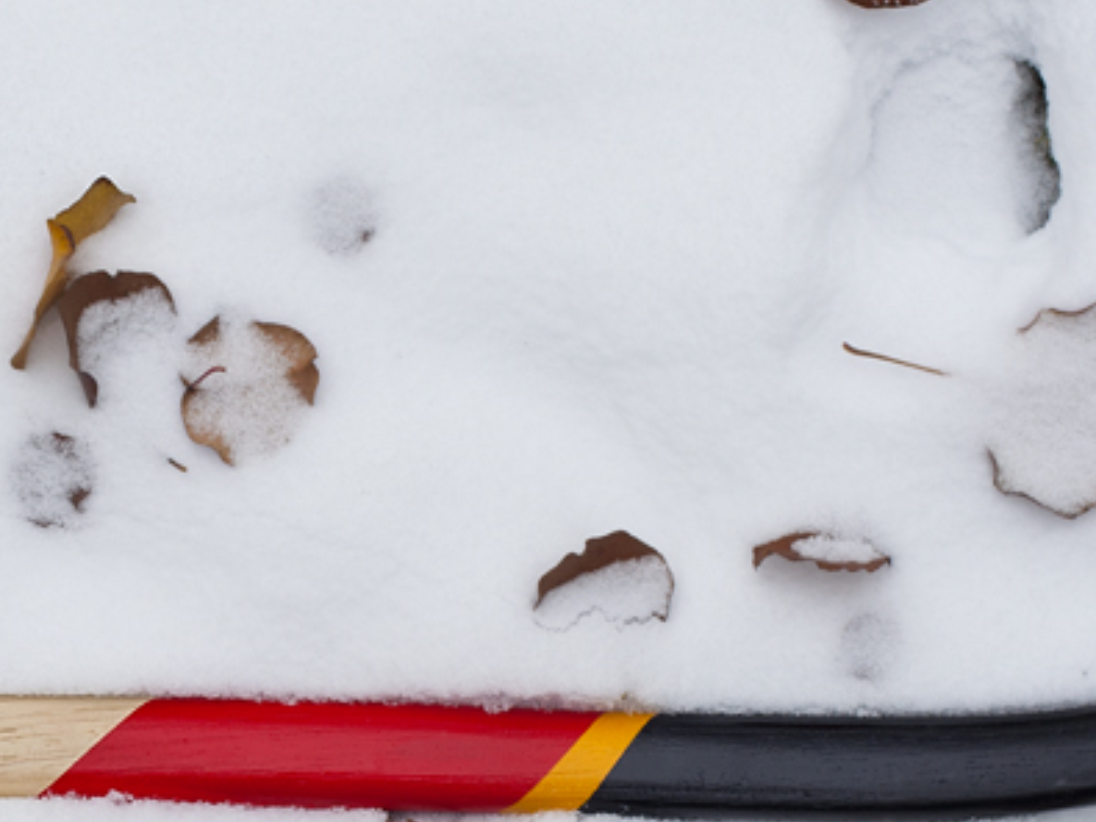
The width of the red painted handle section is three centimetres.
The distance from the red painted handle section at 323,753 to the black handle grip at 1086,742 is twenty-four centimetres.
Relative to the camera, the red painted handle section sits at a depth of seventy-two centimetres.
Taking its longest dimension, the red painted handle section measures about seventeen centimetres.
